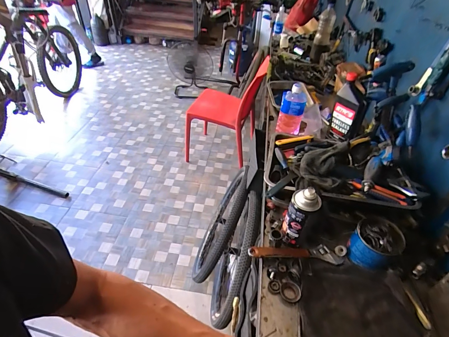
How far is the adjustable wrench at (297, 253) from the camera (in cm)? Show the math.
Opposite edges: (247, 249), (343, 255)
Actual size parallel to the image plane ≈ 23.4 cm
Size in pixels = √((343 - 247)² + (255 - 249)²) = 96 px
Focal length ≈ 270 px
Distance from the camera = focal length × actual size / size in pixels = 270 × 23.4 / 96 = 65.8 cm
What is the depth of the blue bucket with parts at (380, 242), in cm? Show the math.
Opposite edges: (347, 242), (405, 242)
Actual size parallel to the image plane ≈ 13.8 cm
Size in pixels = 405 - 347 = 58 px
Distance from the camera = focal length × actual size / size in pixels = 270 × 13.8 / 58 = 64.2 cm
